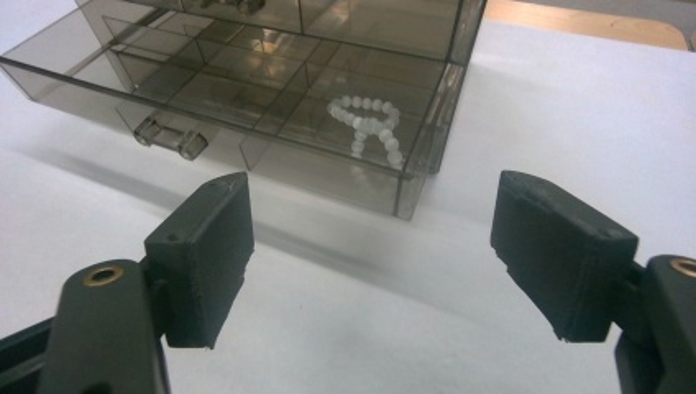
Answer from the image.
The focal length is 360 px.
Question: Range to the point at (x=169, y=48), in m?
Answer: I'd say 0.22 m.

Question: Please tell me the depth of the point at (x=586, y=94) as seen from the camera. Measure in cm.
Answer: About 27 cm from the camera.

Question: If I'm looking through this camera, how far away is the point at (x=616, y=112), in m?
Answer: Maybe 0.25 m.

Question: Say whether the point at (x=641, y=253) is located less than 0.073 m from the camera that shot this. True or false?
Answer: False.

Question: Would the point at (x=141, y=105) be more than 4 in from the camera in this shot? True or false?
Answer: True.

